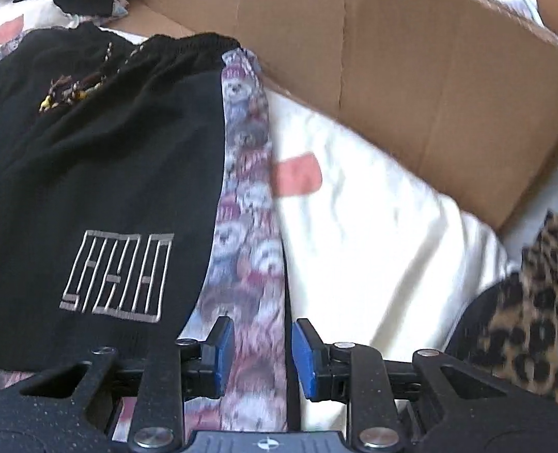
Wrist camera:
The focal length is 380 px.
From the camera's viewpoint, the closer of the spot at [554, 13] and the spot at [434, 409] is the spot at [434, 409].
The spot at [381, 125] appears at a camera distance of 40 cm.
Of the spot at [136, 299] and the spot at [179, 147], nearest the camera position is the spot at [136, 299].
